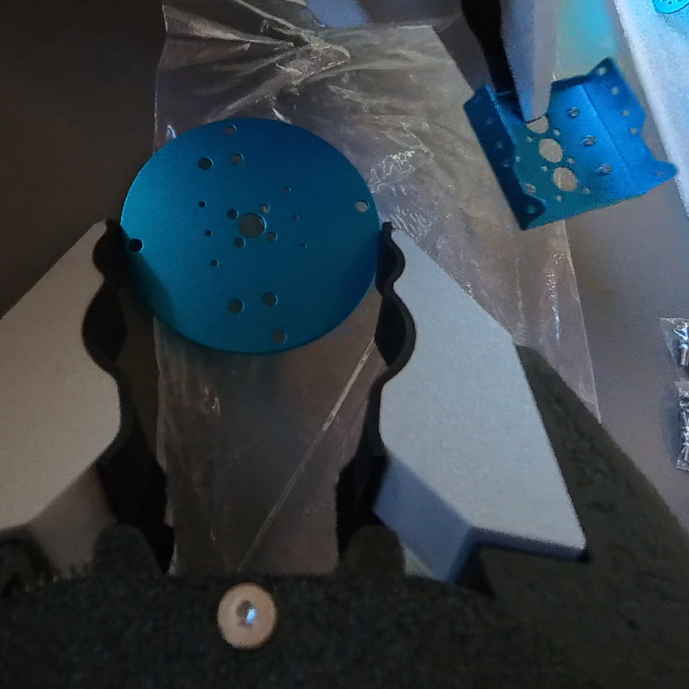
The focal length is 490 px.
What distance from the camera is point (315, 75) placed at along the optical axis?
18.5cm

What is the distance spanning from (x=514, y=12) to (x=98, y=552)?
0.523 feet

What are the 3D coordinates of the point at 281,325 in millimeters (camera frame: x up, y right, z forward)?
(6, -19, 134)

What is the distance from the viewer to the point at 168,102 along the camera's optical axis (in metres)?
0.151

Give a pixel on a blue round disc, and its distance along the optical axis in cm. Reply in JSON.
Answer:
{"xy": [251, 238], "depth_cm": 13.5}

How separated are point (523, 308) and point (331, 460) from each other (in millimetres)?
108

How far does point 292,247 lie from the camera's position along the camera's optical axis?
13.9 cm

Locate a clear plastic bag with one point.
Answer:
[400, 137]

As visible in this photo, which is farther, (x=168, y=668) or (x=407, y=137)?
(x=407, y=137)

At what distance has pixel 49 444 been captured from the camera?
67 millimetres

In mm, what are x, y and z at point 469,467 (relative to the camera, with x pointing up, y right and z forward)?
(-16, 16, 75)

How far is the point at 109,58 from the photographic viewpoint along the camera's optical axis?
0.468 feet

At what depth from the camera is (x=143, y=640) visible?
0.162ft

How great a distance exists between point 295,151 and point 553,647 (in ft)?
0.426

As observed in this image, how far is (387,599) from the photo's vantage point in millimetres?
56

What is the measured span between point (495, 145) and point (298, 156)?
2.35 inches

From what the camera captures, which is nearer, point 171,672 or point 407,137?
point 171,672

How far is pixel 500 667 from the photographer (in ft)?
0.178
